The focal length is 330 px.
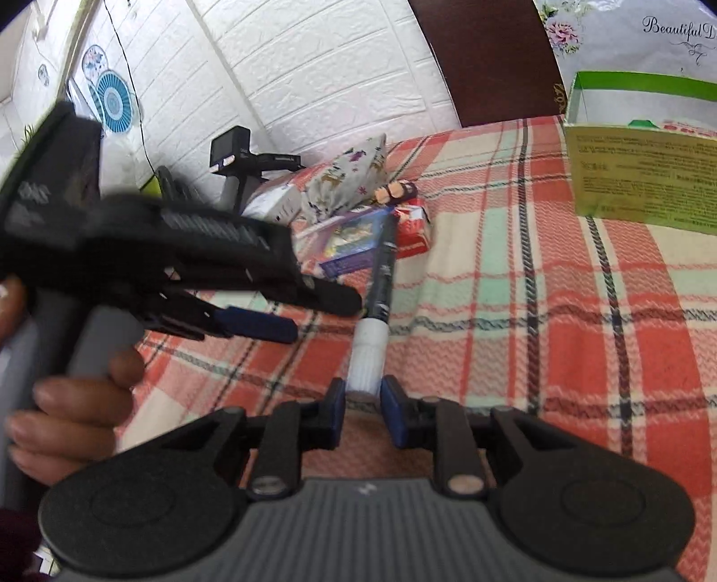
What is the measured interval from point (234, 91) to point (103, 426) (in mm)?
651

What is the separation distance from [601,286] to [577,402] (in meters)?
0.070

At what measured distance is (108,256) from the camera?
8.9cm

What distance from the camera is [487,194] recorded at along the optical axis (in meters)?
0.255

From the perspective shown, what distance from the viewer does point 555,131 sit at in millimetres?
299

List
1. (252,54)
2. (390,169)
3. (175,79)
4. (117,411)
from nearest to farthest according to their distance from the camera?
(117,411) → (390,169) → (252,54) → (175,79)

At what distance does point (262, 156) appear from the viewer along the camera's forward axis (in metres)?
0.520

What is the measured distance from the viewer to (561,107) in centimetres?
34.4

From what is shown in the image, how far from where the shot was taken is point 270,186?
0.580 metres

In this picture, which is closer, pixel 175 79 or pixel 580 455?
pixel 580 455

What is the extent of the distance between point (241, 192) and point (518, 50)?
0.498 m

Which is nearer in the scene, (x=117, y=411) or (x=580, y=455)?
(x=580, y=455)

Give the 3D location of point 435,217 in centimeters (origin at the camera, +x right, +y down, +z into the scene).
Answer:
(5.4, -7.3, 25.7)

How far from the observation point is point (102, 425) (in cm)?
10.0

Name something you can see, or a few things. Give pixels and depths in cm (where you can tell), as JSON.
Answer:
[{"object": "black marker", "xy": [383, 264]}, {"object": "stand", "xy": [238, 152], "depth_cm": 48.8}]

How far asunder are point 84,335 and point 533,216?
0.265 m

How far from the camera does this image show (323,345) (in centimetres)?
20.9

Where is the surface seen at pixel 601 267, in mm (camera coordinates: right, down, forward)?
(130, -23, 153)
